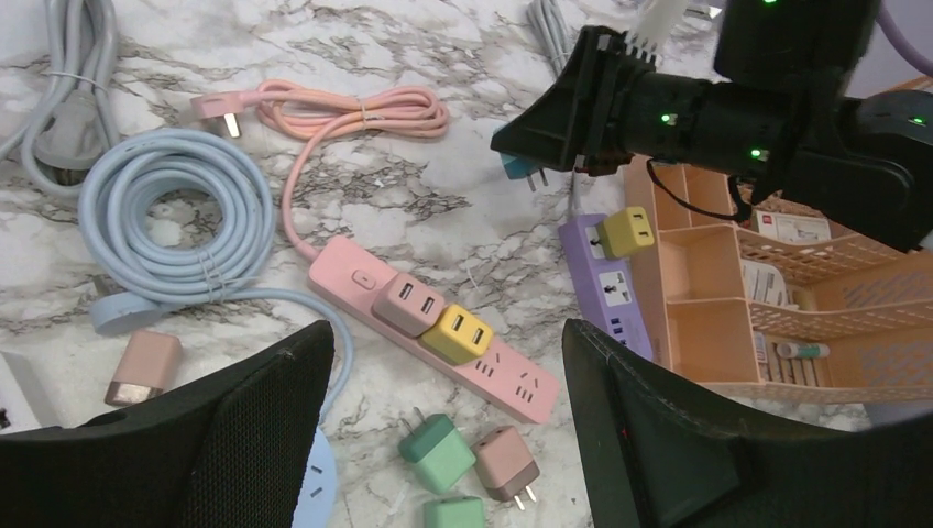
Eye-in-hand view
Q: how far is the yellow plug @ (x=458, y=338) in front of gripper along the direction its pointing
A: Approximately 9.6 cm
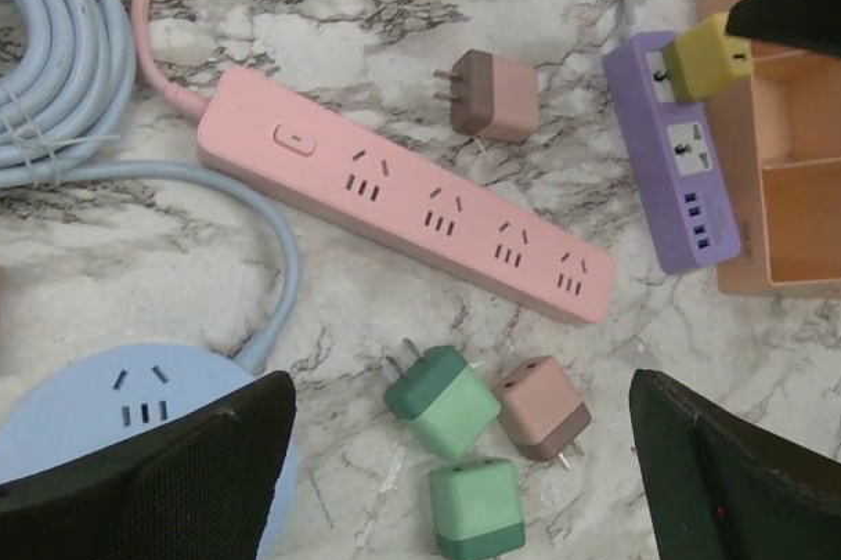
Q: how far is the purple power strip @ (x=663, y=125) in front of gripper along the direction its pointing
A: Approximately 25.6 cm
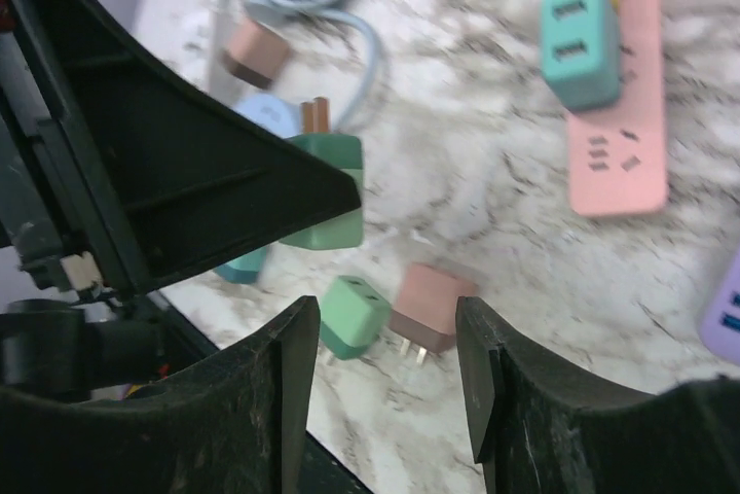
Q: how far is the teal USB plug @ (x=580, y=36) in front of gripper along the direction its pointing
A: Approximately 10.1 cm
